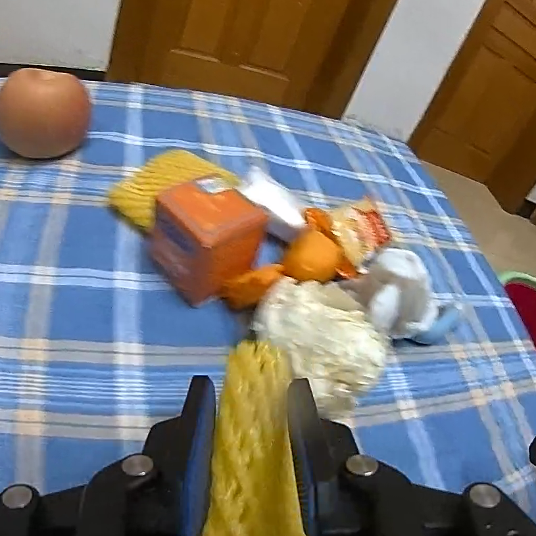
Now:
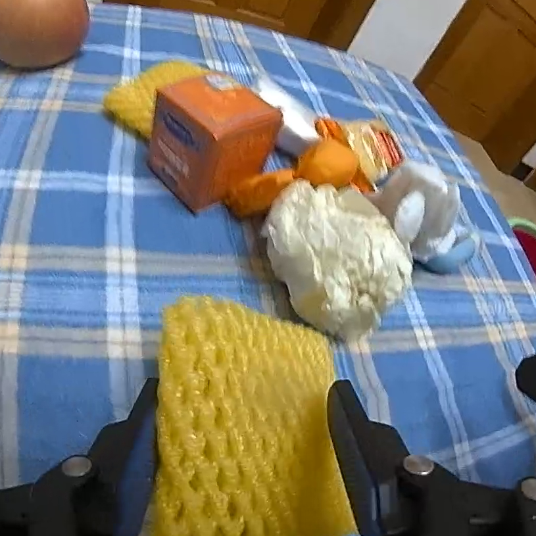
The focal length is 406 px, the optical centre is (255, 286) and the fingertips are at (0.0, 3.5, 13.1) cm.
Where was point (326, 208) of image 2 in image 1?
[308, 306]
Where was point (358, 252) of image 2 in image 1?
[334, 348]
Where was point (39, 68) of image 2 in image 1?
[48, 159]
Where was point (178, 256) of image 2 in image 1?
[179, 349]
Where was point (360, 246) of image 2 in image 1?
[335, 343]
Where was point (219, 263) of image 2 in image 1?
[216, 354]
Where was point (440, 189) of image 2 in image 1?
[414, 280]
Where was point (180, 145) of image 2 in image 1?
[176, 247]
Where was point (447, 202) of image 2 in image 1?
[419, 292]
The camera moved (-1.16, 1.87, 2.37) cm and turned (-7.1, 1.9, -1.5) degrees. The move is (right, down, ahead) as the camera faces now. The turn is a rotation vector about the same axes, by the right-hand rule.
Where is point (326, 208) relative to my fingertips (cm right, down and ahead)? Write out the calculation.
Match in image 1: (308, 306)
Lens distortion: small
Corrected for the turn = (308, 306) rotated by (7.1, -1.9, 1.5) degrees = (295, 257)
Disparity in y = 257 - 208 = 49 px
Pixels from centre = 257 - 286 = -29 px
Depth = (focal length * move down - pixels from centre * move ahead) / disparity = (406 * 1.87 - (-29) * 2.37) / 49 = (759.22 - (-68.73)) / 49 = 827.95 / 49 = 16.9 cm
Right of the camera = (x - centre x) * depth / focal length = (326 - 255) * 16.9 / 406 = 3.0 cm
Down from the camera = (y - centre y) * depth / focal length = (208 - 286) * 16.9 / 406 = -3.2 cm
From the fingertips = (right, down, depth) - fingertips = (3.0, -3.2, 16.9) - (0.0, 3.5, 13.1) = (3.0, -6.7, 3.8) cm
Is that point where the fingertips would close? no
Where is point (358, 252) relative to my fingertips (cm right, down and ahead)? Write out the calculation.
Match in image 1: (334, 348)
Lens distortion: small
Corrected for the turn = (334, 348) rotated by (7.1, -1.9, 1.5) degrees = (318, 299)
Disparity in y = 299 - 252 = 47 px
Pixels from centre = 299 - 286 = 13 px
Depth = (focal length * move down - pixels from centre * move ahead) / disparity = (406 * 1.87 - 13 * 2.37) / 47 = (759.22 - 30.81) / 47 = 728.41 / 47 = 15.5 cm
Right of the camera = (x - centre x) * depth / focal length = (358 - 255) * 15.5 / 406 = 3.9 cm
Down from the camera = (y - centre y) * depth / focal length = (252 - 286) * 15.5 / 406 = -1.3 cm
From the fingertips = (right, down, depth) - fingertips = (3.9, -1.3, 15.5) - (0.0, 3.5, 13.1) = (3.9, -4.8, 2.4) cm
Is that point where the fingertips would close? no
